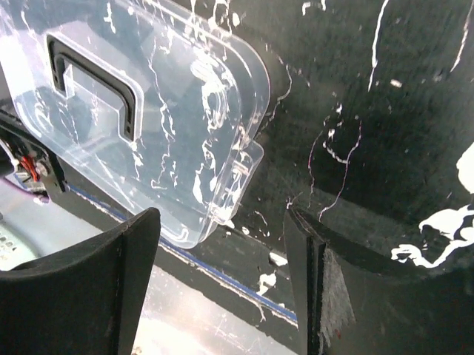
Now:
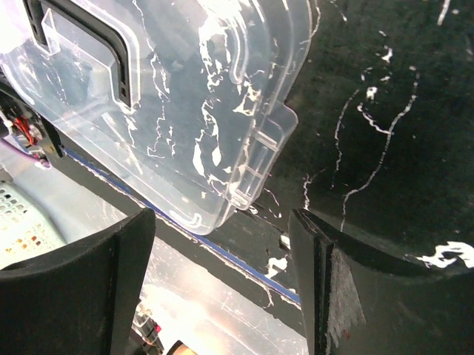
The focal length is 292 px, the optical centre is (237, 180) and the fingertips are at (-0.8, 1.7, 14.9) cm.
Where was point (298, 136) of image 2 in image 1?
[280, 167]
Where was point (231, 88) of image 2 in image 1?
[227, 131]
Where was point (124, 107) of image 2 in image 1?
[128, 142]
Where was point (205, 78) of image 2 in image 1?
[206, 123]
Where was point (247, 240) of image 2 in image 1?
[240, 260]
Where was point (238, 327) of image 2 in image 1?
[231, 352]
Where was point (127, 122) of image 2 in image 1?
[134, 158]
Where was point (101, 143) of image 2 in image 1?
[107, 176]
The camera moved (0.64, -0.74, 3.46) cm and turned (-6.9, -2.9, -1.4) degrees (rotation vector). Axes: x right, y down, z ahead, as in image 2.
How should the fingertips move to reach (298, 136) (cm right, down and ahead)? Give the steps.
Match in image 1: (280, 167)
Lens distortion: small
With the camera's turn undone = (280, 167) rotated by (6.9, 2.9, 1.4) degrees = (297, 132)
Shift in y = 132 - 136 = -4 px, too small to triangulate
Depth ≈ 13.4 cm
Right of the camera = (x - centre x) * depth / focal length = (298 - 237) * 13.4 / 292 = 2.8 cm
Down from the camera = (y - centre y) * depth / focal length = (136 - 180) * 13.4 / 292 = -2.0 cm
From the fingertips = (right, down, depth) - fingertips = (2.8, -2.0, 13.4) - (-0.8, 1.7, 14.9) = (3.6, -3.7, -1.5) cm
If I closed now, would that point be between the fingertips? no
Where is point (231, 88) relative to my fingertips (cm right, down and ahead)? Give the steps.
Match in image 1: (227, 131)
Lens distortion: small
With the camera's turn undone = (227, 131) rotated by (6.9, 2.9, 1.4) degrees = (243, 94)
Shift in x = 243 - 231 = 12 px
Pixels from centre = 243 - 237 = 6 px
Depth = (focal length * move right - pixels from centre * move ahead) / shift = (292 * 0.64 - 6 * 3.46) / 12 = (186.88 - 20.76) / 12 = 166.12 / 12 = 13.8 cm
Right of the camera = (x - centre x) * depth / focal length = (231 - 237) * 13.8 / 292 = -0.3 cm
Down from the camera = (y - centre y) * depth / focal length = (88 - 180) * 13.8 / 292 = -4.3 cm
From the fingertips = (right, down, depth) - fingertips = (-0.3, -4.3, 13.8) - (-0.8, 1.7, 14.9) = (0.5, -6.0, -1.1) cm
If I closed now, would that point be between the fingertips? no
